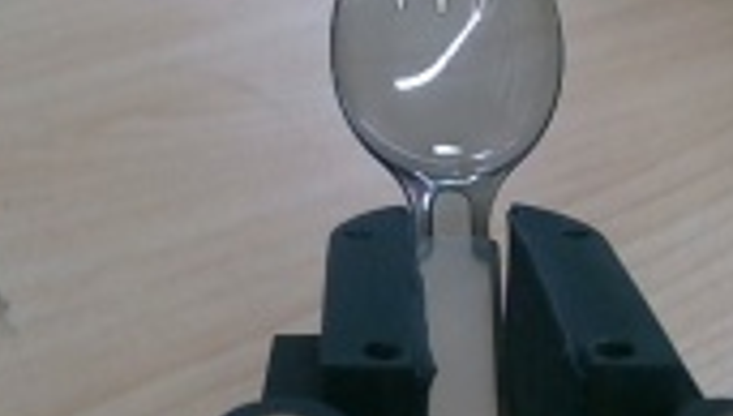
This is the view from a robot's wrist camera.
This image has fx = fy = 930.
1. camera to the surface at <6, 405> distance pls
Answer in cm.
About 23.4 centimeters
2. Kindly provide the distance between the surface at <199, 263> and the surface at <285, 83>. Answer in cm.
About 9.1 centimeters
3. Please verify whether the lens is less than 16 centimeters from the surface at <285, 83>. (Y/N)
N
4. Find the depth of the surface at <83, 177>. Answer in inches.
About 11.7 inches
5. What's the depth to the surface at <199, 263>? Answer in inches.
About 10.7 inches
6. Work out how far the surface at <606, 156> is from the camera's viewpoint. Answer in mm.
About 310 millimeters
